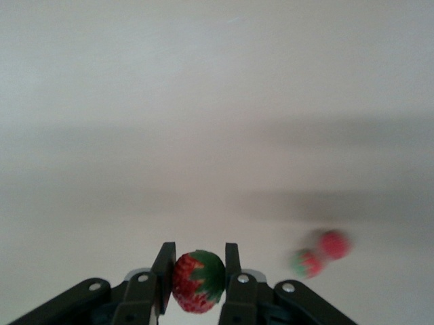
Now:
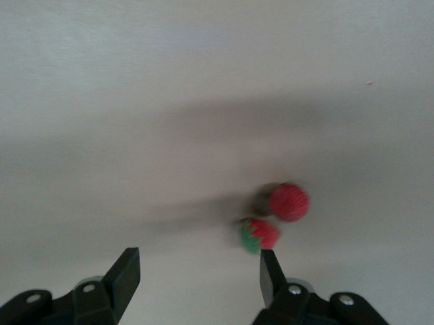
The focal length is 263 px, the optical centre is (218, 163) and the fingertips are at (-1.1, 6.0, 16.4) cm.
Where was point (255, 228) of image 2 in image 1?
[304, 259]
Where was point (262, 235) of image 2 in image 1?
[308, 266]
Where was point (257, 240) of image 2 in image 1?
[303, 268]
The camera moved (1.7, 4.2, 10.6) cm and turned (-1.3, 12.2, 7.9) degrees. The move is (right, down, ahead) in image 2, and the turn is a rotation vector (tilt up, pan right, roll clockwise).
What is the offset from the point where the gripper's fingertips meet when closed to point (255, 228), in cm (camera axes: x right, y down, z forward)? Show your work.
In image 1: (304, 259)
Lens distortion: small, but the point shifts too little to triangulate reliably
Depth by eye ≈ 21.9 cm
Right of the camera = (x − centre x) × depth / focal length = (255 − 218) × 21.9 / 263 = 3.1 cm
Down from the camera = (y − centre y) × depth / focal length = (228 − 163) × 21.9 / 263 = 5.4 cm
From the fingertips = (right, down, depth) − fingertips = (3.1, 5.4, 21.9) − (-1.1, 6.0, 16.4) = (4.2, -0.6, 5.5) cm
Between the fingers? no
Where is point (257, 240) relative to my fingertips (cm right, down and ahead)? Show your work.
In image 1: (303, 268)
Lens distortion: small
Without the rotation = (303, 268) rotated by (1.3, -12.2, -7.9) degrees = (256, 248)
Disparity in y = 248 − 240 = 8 px, too small to triangulate
Depth by eye ≈ 21.5 cm
Right of the camera = (x − centre x) × depth / focal length = (257 − 218) × 21.5 / 263 = 3.2 cm
Down from the camera = (y − centre y) × depth / focal length = (240 − 163) × 21.5 / 263 = 6.3 cm
From the fingertips = (right, down, depth) − fingertips = (3.2, 6.3, 21.5) − (-1.1, 6.0, 16.4) = (4.3, 0.3, 5.1) cm
Between the fingers? no
